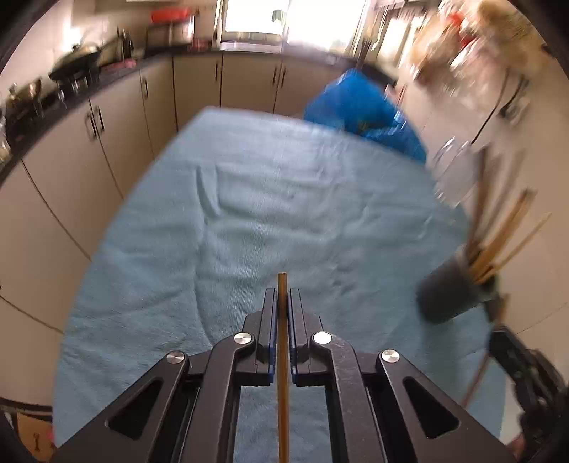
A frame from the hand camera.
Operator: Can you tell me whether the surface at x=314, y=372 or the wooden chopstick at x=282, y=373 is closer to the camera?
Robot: the surface at x=314, y=372
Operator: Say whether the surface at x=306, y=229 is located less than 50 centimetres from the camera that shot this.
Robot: yes
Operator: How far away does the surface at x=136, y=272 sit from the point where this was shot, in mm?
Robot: 207 millimetres
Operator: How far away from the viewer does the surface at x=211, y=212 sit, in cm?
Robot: 27.6 centimetres
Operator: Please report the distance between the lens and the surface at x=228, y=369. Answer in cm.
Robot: 6.4 centimetres
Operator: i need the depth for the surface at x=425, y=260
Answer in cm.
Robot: 29.9 centimetres
